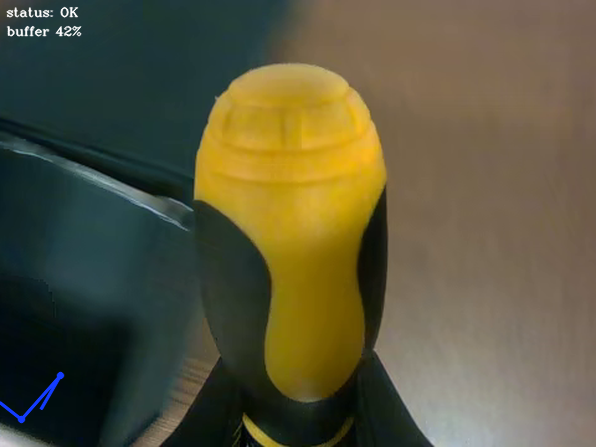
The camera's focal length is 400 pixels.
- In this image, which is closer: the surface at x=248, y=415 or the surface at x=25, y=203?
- the surface at x=248, y=415
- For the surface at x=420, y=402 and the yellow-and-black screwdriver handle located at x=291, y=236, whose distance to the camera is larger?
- the surface at x=420, y=402
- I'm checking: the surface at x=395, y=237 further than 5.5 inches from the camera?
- yes
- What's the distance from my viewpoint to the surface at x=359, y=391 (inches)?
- roughly 2.8 inches
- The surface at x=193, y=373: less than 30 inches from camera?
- yes
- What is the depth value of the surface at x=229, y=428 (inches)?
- roughly 2.5 inches
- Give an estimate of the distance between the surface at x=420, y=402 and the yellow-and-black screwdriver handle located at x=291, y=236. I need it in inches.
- roughly 11.2 inches
